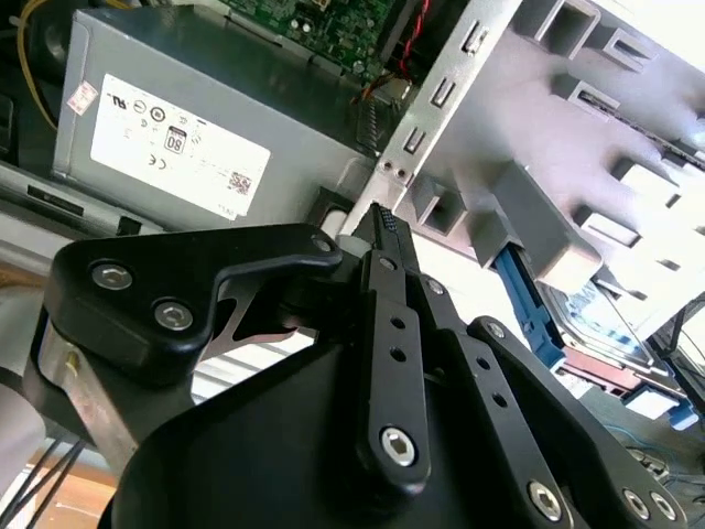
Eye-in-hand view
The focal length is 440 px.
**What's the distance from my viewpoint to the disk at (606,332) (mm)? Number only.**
296

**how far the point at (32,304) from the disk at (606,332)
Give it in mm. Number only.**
495

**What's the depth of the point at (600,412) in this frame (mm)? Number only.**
1696

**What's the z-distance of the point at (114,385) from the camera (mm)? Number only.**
70

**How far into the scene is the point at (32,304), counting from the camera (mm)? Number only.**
414

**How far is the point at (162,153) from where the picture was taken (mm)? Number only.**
204

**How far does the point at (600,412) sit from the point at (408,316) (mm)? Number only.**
1956

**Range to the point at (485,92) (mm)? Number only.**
327

